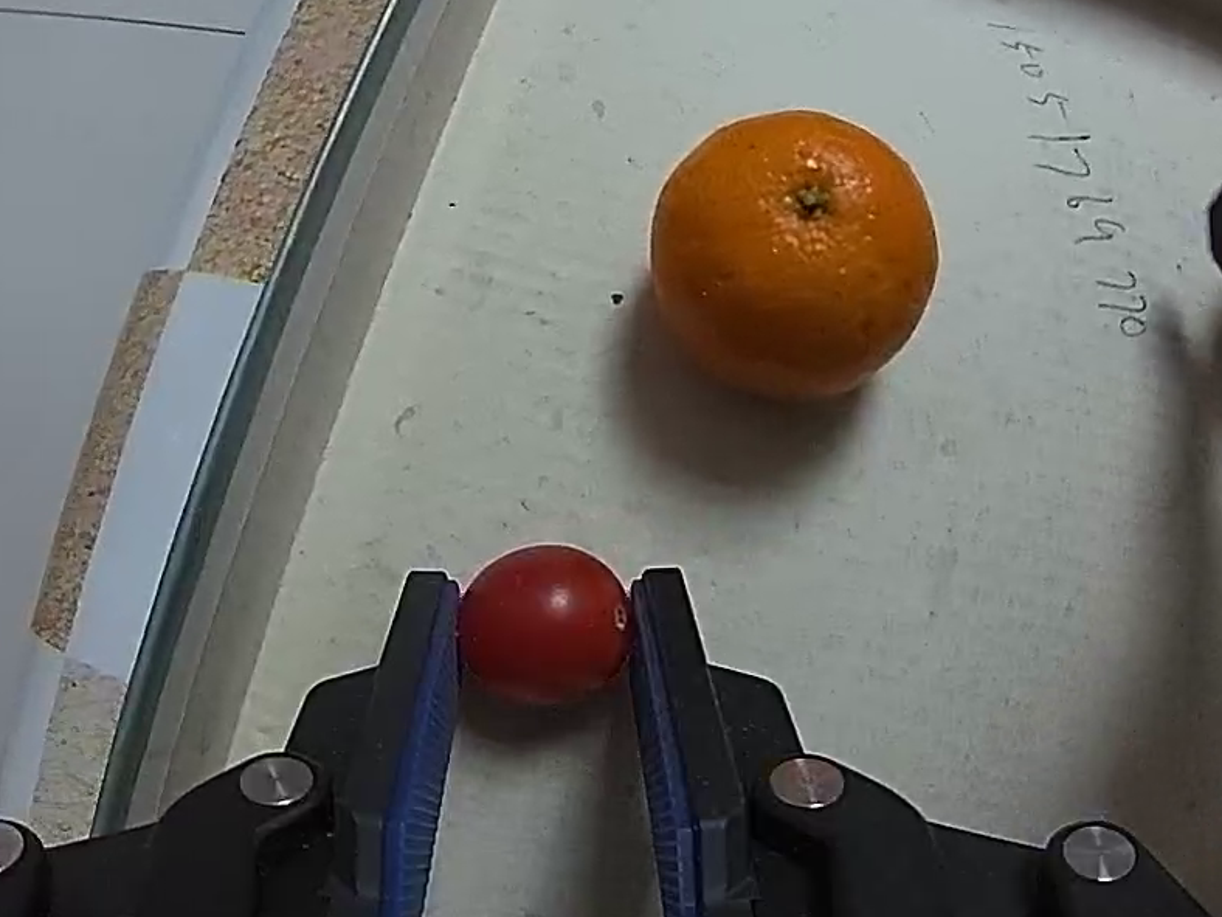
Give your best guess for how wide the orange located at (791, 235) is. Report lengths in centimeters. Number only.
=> 4
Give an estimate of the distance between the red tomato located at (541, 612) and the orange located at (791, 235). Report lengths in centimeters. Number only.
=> 5
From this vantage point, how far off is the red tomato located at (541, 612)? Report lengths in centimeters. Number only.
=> 11
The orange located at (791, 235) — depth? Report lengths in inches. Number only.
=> 4
